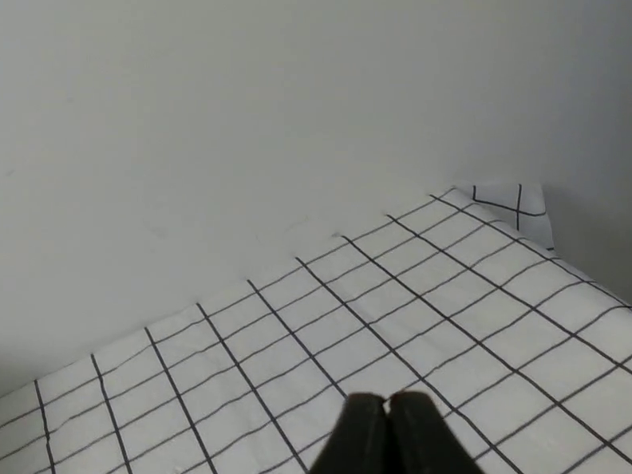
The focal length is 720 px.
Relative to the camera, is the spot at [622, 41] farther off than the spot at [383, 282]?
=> yes
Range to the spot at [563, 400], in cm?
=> 41.7 cm
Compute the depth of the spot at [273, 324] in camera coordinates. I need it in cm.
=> 58.3 cm
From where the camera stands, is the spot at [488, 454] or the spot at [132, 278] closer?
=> the spot at [488, 454]
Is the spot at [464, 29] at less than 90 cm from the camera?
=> yes
